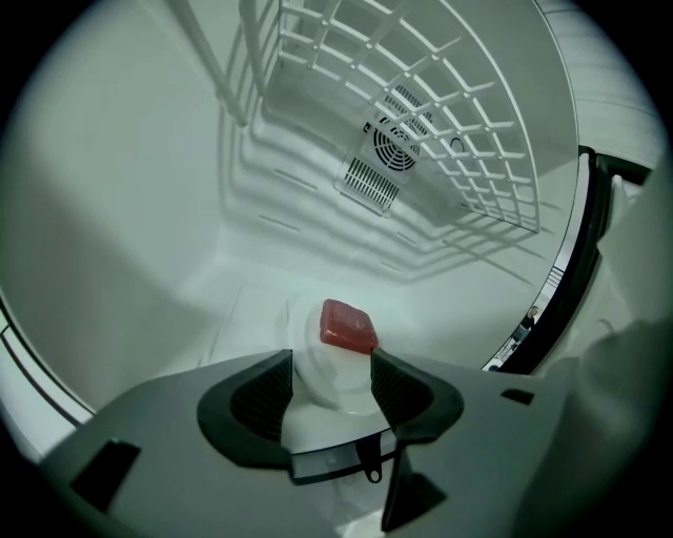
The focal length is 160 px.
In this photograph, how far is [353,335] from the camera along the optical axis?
16.0cm

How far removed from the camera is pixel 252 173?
0.524 ft

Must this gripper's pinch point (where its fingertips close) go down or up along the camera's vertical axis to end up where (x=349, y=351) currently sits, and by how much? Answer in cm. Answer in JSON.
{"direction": "down", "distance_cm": 2.8}

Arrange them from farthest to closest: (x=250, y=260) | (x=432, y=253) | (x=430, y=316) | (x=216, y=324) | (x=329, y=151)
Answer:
(x=432, y=253), (x=430, y=316), (x=250, y=260), (x=329, y=151), (x=216, y=324)

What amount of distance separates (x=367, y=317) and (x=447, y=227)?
238 millimetres

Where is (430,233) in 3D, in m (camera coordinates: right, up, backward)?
(0.187, 0.075, -0.281)

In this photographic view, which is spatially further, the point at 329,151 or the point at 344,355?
the point at 329,151

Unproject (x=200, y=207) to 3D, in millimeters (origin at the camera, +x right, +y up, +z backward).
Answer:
(-122, 59, -113)

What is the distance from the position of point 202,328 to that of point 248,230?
0.430ft

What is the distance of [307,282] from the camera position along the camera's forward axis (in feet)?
0.807

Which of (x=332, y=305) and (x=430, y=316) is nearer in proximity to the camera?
(x=332, y=305)

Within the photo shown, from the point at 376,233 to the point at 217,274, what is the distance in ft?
0.769

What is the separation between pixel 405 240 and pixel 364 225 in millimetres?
90

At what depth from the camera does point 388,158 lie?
0.618 ft

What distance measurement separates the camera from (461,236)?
0.784 ft

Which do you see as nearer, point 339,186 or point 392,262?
point 339,186

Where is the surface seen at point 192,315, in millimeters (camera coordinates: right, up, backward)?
(-120, -37, -106)

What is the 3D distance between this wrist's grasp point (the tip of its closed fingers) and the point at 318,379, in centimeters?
4.5

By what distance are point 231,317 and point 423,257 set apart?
0.328m

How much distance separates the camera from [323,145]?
0.555 feet

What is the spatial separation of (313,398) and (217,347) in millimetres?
86

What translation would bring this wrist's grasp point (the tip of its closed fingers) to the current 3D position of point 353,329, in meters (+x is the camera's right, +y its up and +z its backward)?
(0.013, -0.009, -0.058)

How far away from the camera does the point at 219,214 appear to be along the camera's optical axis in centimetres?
16.0

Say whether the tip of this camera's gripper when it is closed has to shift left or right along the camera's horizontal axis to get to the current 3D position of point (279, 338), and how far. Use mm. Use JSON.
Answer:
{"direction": "left", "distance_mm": 60}

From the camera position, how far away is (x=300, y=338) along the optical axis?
14.6 cm

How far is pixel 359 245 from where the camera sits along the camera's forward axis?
252 millimetres

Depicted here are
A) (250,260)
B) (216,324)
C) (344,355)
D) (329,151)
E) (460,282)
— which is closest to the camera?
(216,324)
